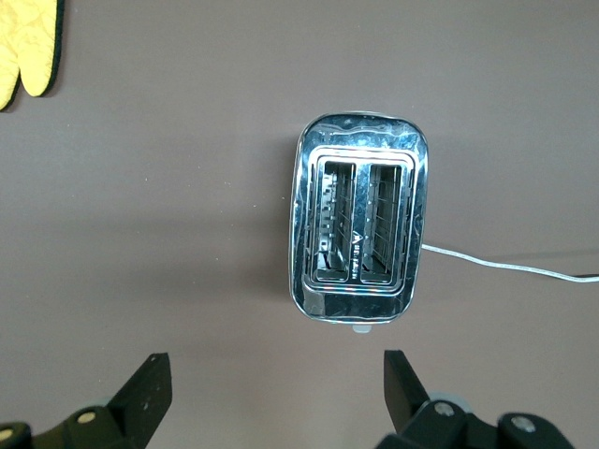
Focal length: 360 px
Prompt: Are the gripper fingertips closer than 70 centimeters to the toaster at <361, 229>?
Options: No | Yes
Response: Yes

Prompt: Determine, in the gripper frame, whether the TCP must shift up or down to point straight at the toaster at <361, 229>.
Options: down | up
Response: up

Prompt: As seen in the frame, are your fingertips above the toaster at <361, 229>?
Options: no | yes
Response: no

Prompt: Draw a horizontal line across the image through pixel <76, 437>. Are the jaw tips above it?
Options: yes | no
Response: yes

